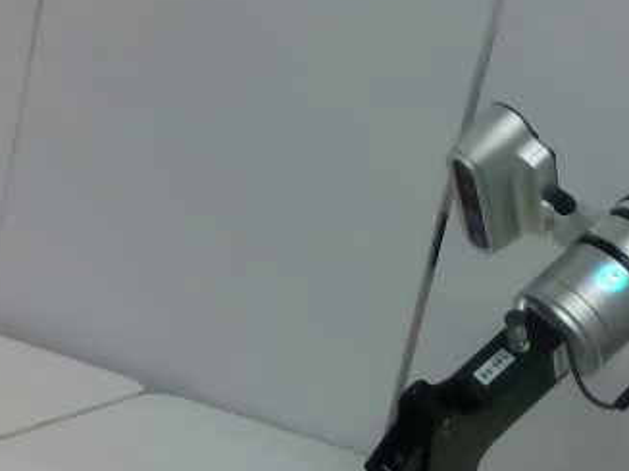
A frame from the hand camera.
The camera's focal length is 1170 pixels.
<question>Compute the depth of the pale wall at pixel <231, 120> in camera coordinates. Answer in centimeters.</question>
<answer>Its depth is about 90.3 centimeters.</answer>
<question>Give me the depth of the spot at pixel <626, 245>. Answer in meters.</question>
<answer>Maybe 0.591 meters.</answer>
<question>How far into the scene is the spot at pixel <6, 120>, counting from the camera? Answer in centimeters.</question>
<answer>Its depth is about 96.2 centimeters.</answer>
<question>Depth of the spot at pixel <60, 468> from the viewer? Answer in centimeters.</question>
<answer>Approximately 69.7 centimeters.</answer>
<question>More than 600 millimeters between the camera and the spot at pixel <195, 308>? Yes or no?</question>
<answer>yes</answer>
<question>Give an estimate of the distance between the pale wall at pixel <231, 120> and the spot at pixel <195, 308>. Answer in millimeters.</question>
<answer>Best guess: 150 millimeters.</answer>
